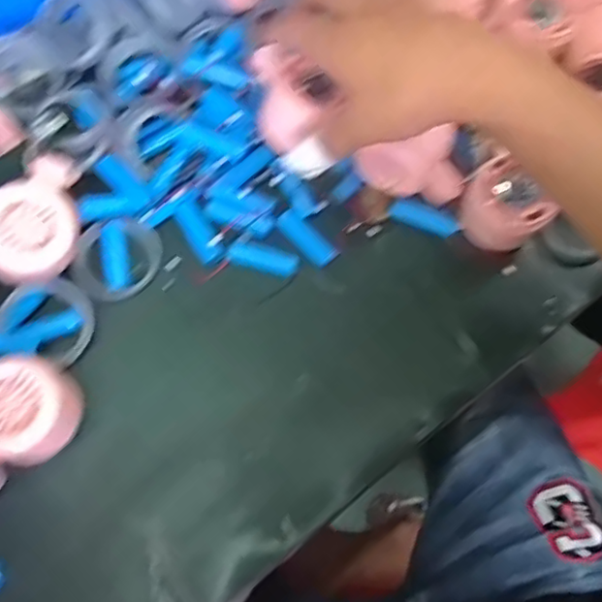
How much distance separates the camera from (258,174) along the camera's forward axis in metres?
0.466

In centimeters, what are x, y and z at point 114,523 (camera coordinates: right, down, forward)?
(-12.0, 14.4, 40.9)

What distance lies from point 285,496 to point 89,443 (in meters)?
0.137

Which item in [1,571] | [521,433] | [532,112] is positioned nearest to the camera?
[532,112]

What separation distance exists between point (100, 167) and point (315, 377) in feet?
0.713

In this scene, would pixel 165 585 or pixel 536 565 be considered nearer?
pixel 165 585

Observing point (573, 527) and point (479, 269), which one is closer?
point (479, 269)

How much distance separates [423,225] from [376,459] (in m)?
0.174

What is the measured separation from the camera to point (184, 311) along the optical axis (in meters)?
0.460

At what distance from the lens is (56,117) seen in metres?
0.462

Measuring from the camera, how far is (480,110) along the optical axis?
32.9 cm

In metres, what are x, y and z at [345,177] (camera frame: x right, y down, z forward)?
(0.033, -0.092, 0.473)

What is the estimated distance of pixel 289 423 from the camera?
17.19 inches

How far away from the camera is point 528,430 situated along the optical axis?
62.3 cm

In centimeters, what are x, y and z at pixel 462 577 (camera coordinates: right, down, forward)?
(13.9, 23.7, 54.3)

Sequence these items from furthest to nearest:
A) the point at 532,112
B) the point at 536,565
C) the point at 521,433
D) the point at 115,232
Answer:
the point at 521,433 > the point at 536,565 > the point at 115,232 > the point at 532,112

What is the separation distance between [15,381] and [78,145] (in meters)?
0.180

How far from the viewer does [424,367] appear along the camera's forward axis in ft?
1.470

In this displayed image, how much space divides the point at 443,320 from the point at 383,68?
0.188m

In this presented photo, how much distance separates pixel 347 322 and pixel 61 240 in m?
0.203

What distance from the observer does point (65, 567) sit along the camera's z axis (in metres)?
0.400

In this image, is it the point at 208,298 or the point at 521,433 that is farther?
the point at 521,433

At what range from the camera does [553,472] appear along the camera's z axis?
0.596 meters
